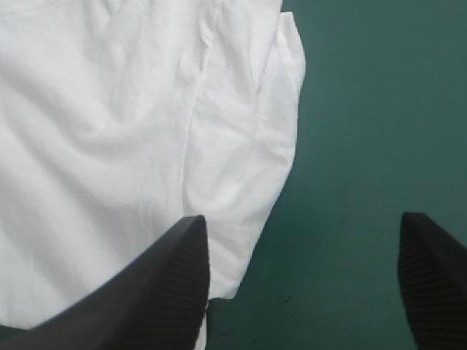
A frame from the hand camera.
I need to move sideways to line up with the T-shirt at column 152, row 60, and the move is 9.5cm left.
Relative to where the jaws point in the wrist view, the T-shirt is 0.8cm up.
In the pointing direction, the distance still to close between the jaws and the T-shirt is 19.4cm.
